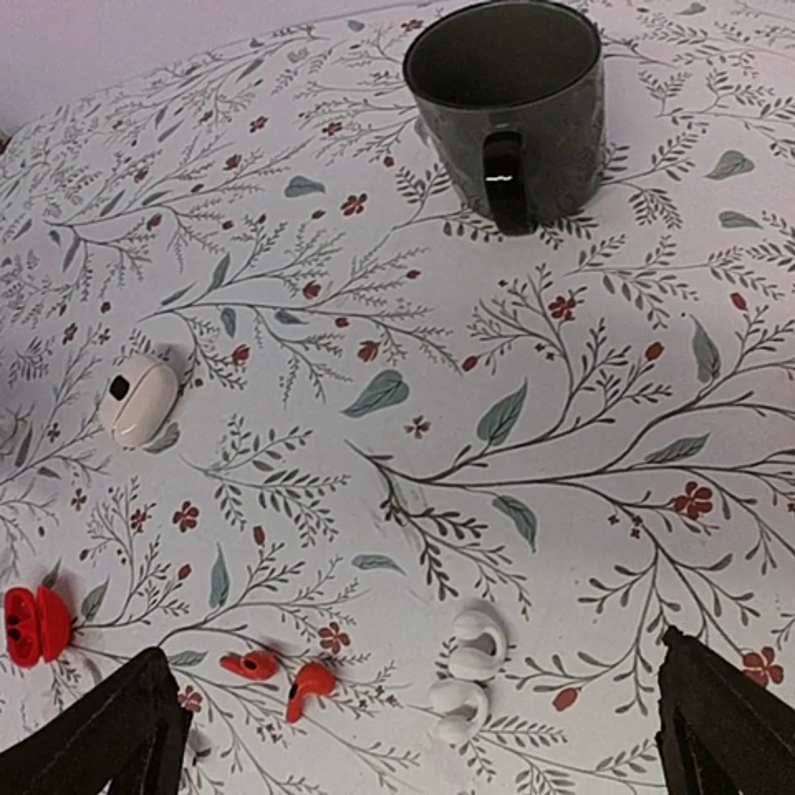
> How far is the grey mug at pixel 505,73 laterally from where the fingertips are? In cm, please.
Seen from the wrist camera, the grey mug at pixel 505,73 is offset from the fingertips by 4.9 cm right.
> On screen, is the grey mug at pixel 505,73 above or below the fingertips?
In the picture, the grey mug at pixel 505,73 is above the fingertips.
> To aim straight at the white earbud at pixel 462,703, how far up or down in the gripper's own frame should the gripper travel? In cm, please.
From the hand camera's perspective, the white earbud at pixel 462,703 is offset from the gripper centerline by 10.5 cm down.
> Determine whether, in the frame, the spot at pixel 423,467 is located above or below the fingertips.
The spot at pixel 423,467 appears above the fingertips in the frame.
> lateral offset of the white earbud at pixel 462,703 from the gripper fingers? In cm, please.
With respect to the gripper tips, the lateral displacement of the white earbud at pixel 462,703 is 1.9 cm right.
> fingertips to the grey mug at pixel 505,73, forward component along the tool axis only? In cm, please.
The fingertips would draw level with the grey mug at pixel 505,73 after a forward move of 24.2 cm.
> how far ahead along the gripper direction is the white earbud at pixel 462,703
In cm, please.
The gripper's remaining advance to be level with the white earbud at pixel 462,703 is 6.4 cm.
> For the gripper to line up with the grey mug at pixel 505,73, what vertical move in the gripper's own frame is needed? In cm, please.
For the arm to point straight at the grey mug at pixel 505,73, its up/down shift in the gripper's own frame is 12.7 cm up.
